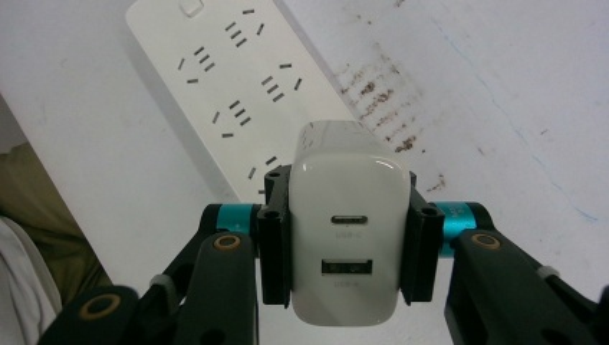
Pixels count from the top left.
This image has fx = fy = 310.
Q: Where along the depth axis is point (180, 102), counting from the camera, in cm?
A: 19.8 cm from the camera.
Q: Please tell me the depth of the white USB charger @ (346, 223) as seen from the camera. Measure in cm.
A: Its depth is about 8.3 cm.
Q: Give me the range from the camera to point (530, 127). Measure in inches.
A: It's roughly 7.7 in from the lens.
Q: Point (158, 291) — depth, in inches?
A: That's 2.5 in.
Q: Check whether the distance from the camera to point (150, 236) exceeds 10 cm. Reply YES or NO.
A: YES.
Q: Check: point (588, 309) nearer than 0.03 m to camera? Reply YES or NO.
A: NO.
